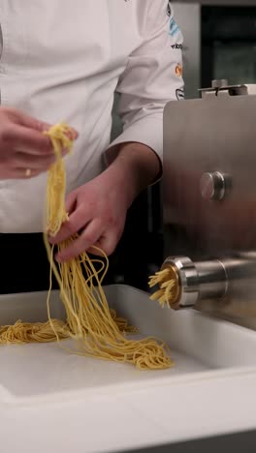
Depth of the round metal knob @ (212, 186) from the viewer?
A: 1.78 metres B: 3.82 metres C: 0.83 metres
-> A
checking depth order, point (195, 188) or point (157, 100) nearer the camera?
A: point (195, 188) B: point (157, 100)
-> A
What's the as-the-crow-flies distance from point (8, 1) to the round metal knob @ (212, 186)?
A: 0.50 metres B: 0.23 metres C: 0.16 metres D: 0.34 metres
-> A
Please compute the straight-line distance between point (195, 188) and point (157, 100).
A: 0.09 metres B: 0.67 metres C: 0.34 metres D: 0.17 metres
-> C
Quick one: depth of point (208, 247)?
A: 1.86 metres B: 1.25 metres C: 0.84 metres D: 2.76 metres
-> A
